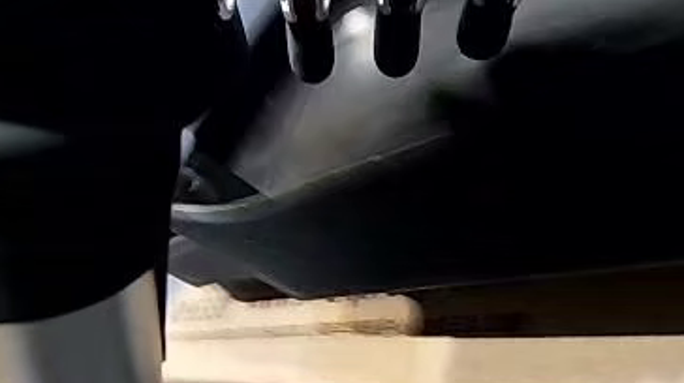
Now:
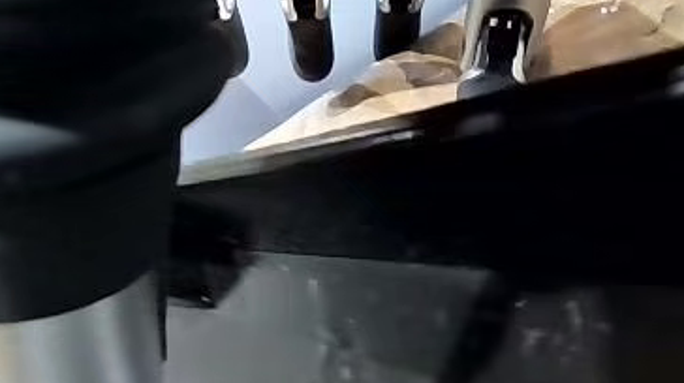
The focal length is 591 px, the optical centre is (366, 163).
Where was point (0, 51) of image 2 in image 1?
on the gripper
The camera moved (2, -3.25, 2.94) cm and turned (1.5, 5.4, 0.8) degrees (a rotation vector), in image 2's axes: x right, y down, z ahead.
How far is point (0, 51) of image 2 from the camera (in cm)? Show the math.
Same point in image 1: it moves with the camera, so can't triangulate
Estimated depth: about 4.9 cm
